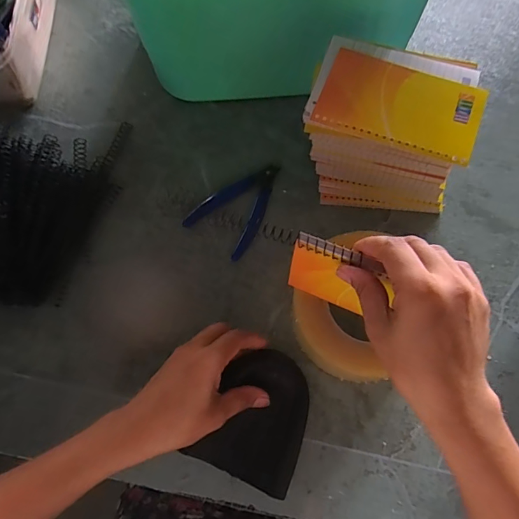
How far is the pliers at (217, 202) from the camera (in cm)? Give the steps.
Edge pixels: (182, 225), (280, 167)
True size across the line of sight ≈ 12.0 cm
Size in the image = sqrt((280 - 182)^2 + (225 - 167)^2) = 114 px
Focal length ≈ 400 px
Depth = focal length * true size / size in the image = 400 * 12.0 / 114 = 42.1 cm
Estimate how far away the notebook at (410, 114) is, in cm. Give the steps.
Edge pixels: (324, 84), (478, 131)
True size across the line of sight ≈ 13.5 cm
Size in the image = sqrt((478 - 324)^2 + (131 - 84)^2) = 161 px
Depth = focal length * true size / size in the image = 400 * 13.5 / 161 = 33.5 cm
